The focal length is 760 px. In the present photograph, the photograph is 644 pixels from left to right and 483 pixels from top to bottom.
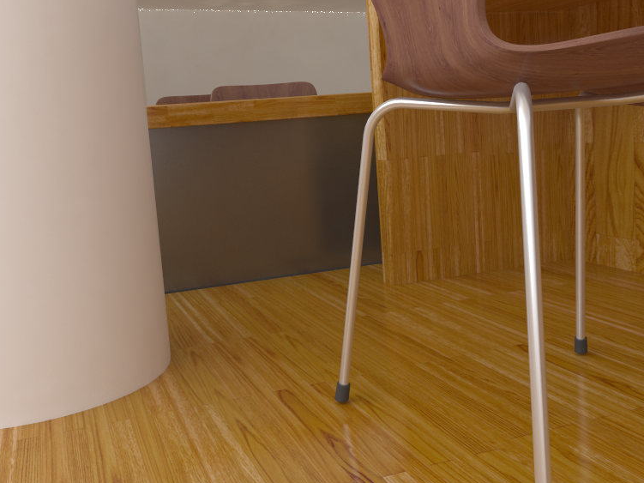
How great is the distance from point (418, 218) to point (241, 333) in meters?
0.49

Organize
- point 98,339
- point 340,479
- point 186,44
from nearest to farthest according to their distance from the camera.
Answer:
point 340,479 < point 98,339 < point 186,44

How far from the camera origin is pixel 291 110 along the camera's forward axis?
5.64ft

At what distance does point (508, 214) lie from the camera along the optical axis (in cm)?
167

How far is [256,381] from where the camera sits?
1.06 metres

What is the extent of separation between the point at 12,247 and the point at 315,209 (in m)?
0.93

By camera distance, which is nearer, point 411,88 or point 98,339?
point 411,88

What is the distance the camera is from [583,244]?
1017mm

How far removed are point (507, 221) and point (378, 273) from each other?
31 centimetres

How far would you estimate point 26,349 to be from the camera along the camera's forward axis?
95 cm

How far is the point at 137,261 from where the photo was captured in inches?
41.6

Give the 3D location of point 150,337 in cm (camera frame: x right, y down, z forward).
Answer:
(-25, 14, 109)

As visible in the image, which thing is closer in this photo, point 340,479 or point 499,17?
point 340,479

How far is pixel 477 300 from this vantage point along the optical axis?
1420mm

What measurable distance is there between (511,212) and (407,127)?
1.03 ft

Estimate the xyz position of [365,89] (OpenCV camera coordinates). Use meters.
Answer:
(0.78, -2.70, 13.45)

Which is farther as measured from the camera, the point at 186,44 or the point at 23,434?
the point at 186,44

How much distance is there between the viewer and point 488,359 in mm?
1083

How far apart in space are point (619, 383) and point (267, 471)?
463mm

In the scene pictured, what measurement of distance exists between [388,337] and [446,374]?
201 mm

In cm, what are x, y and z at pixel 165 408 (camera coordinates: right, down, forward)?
(-20, 21, 98)

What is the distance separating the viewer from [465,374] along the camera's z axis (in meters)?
1.03

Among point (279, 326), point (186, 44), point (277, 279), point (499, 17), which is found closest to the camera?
point (279, 326)
